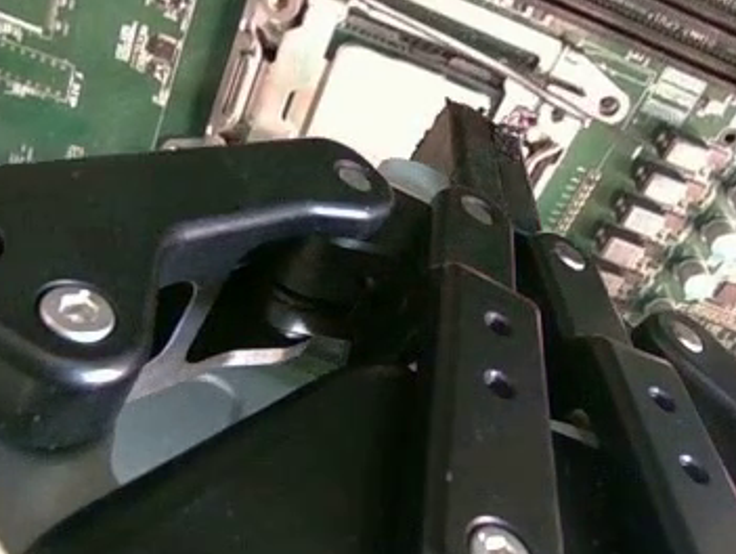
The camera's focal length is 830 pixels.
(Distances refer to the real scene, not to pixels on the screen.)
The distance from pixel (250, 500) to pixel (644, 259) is 175 mm.
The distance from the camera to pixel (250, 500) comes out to 69 mm.
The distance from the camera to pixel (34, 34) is 199 mm.
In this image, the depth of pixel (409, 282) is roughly 108 mm.
